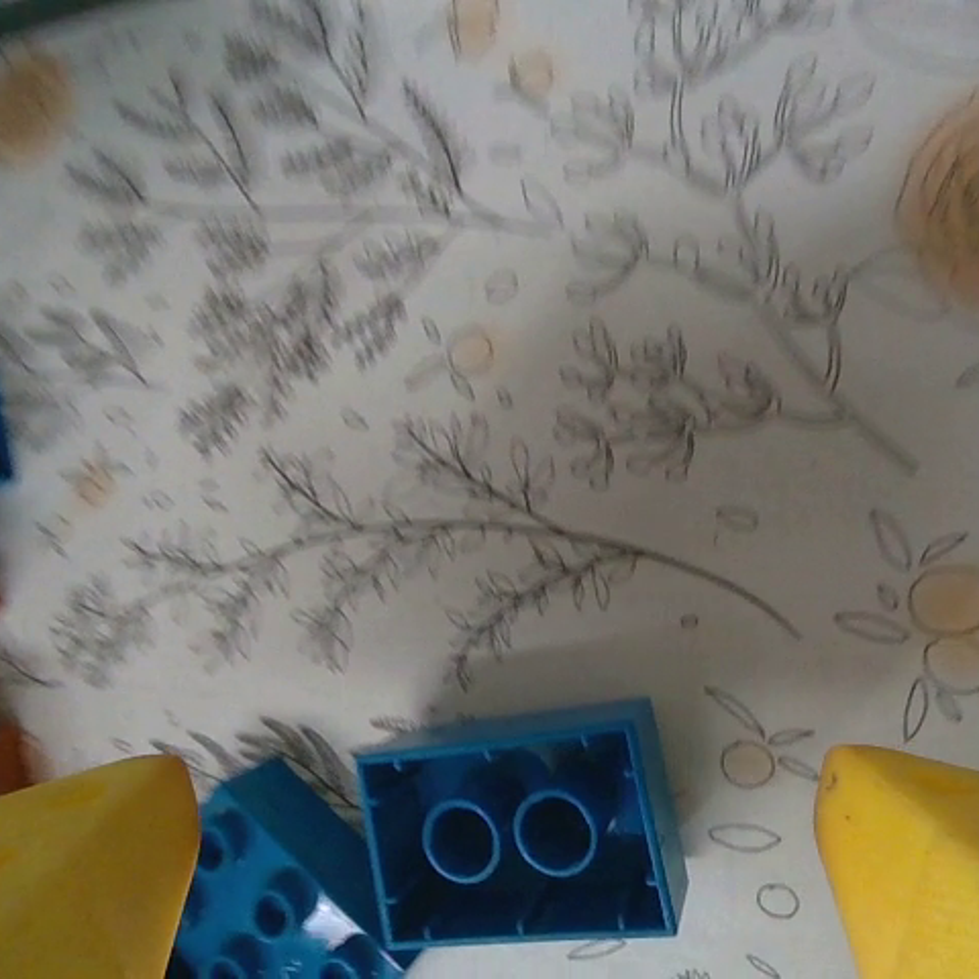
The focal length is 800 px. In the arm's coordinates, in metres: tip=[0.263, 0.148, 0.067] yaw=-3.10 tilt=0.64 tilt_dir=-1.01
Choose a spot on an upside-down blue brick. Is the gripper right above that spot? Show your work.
Upside-down blue brick: pixel (523, 847)
Going straight down, the gripper lands at: (575, 739)
Gap right in the picture ≈ -0.008 m
Gap up in the picture ≈ -0.016 m
Picture right, in the arm's axes = (cos(yaw), sin(yaw)) = (cos(-3.10), sin(-3.10)) = (-0.999, -0.042)
Picture up, in the arm's axes = (-sin(yaw), cos(yaw)) = (0.042, -0.999)
Move = gap right × picture right + gap up × picture up = -0.008 × (-0.999, -0.042) + (-0.016) × (0.042, -0.999) = (0.007, 0.016) m
Target = tip + move = (0.263, 0.148) + (0.007, 0.016) = (0.270, 0.164) m
Length of the move = √(0.007² + 0.016²) = 0.017 m
Lined up (within 0.02 m)? 0.017 < 0.02, so yes
